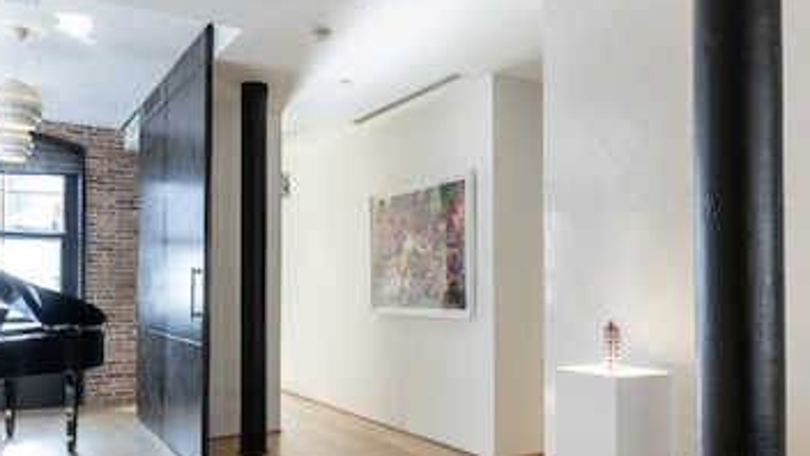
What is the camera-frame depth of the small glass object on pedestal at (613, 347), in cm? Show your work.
Edge pixels: (611, 319), (611, 369)
Physical size across the line of sight ≈ 21.4 cm
Apparent size = 369 - 319 = 50 px
Focal length ≈ 640 px
Depth = focal length × physical size / apparent size = 640 × 21.4 / 50 = 273.9 cm
